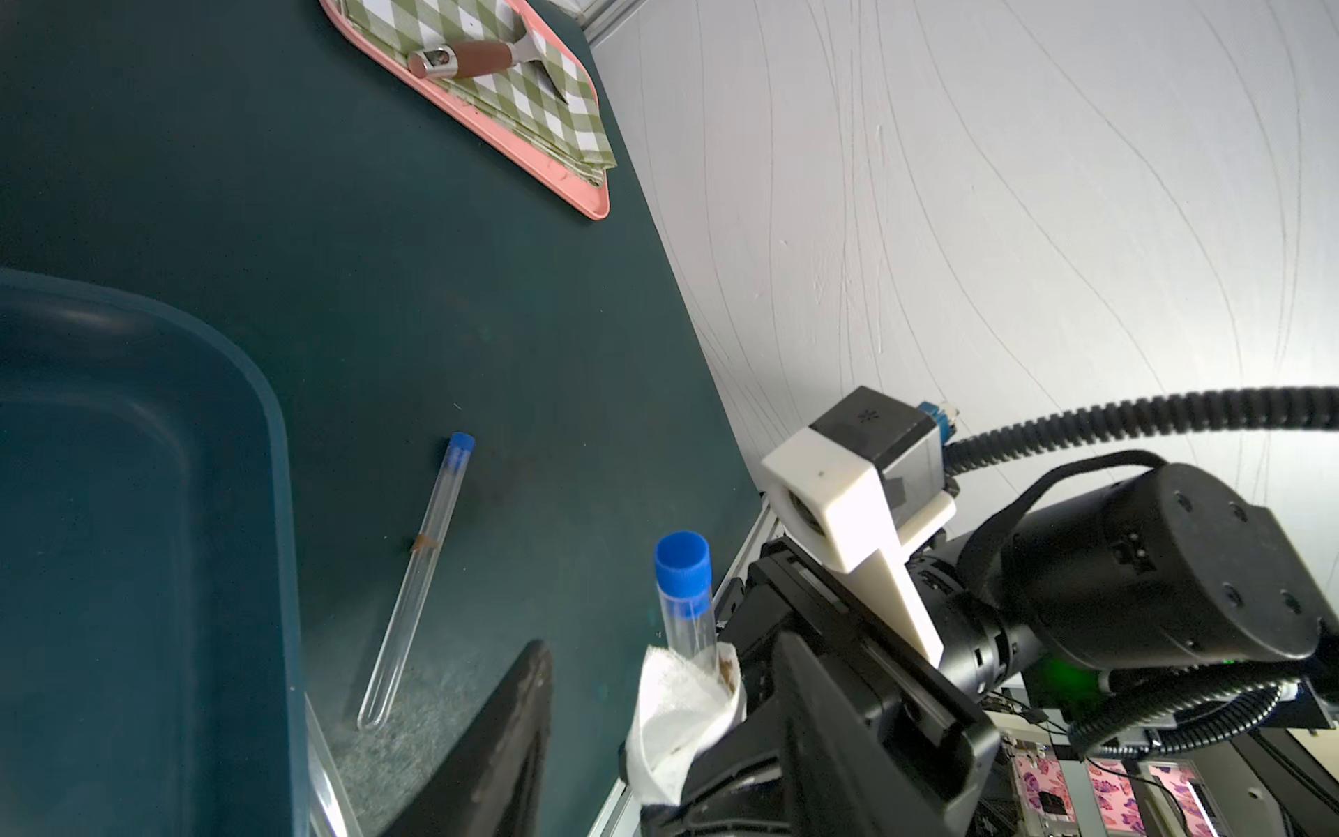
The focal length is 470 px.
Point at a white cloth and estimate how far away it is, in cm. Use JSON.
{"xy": [690, 707], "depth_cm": 14.5}
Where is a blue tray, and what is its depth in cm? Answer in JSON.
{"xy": [150, 658], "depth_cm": 18.3}
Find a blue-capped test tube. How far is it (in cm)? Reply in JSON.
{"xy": [392, 655], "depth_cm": 25.4}
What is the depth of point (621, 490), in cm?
45.2
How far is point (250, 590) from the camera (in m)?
0.180
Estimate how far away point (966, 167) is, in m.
0.546
